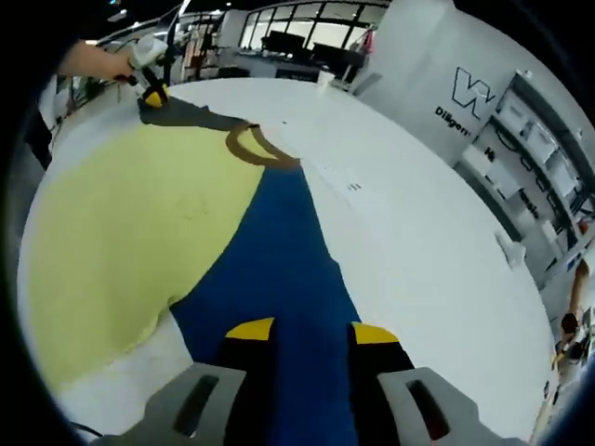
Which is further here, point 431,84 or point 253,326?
point 431,84

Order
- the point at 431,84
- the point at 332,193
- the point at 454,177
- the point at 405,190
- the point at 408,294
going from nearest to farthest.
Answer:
the point at 408,294 → the point at 332,193 → the point at 405,190 → the point at 454,177 → the point at 431,84

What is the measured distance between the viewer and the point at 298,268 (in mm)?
160

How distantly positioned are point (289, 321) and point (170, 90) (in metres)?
0.709

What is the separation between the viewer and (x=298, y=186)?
0.222m

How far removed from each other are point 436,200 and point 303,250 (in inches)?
12.48

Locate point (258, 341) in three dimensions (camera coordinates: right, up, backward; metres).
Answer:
(-0.023, -0.051, -0.080)

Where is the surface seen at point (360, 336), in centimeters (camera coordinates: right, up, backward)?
(2.7, -5.4, -8.9)

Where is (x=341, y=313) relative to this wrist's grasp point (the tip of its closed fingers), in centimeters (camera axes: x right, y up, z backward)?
(1.5, -1.0, -2.0)

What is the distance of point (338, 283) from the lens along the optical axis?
0.164m

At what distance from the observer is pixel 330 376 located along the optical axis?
114 millimetres

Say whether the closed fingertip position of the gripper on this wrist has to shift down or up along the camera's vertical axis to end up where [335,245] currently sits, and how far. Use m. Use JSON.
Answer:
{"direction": "up", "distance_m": 0.042}

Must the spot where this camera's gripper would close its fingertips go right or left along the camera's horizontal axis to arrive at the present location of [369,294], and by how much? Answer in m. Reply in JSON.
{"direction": "right", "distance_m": 0.044}

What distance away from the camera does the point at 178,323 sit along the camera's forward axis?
0.107 m

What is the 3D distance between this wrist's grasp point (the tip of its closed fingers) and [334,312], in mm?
22

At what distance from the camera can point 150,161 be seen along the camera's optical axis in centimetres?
18.7

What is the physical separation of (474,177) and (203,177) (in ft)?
7.583

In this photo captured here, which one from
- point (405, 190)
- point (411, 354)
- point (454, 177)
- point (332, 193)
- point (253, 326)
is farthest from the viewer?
point (454, 177)

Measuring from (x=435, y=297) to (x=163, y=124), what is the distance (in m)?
0.502

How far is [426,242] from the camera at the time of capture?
23.9cm

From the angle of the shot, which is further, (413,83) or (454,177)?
(413,83)

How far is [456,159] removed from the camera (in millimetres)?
1638

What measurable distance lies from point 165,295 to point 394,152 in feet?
1.603

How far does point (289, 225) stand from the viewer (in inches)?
7.19

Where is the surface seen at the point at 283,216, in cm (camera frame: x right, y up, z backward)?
(-2.4, 1.5, -18.7)

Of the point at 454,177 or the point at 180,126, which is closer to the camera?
the point at 180,126

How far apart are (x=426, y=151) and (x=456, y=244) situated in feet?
1.411
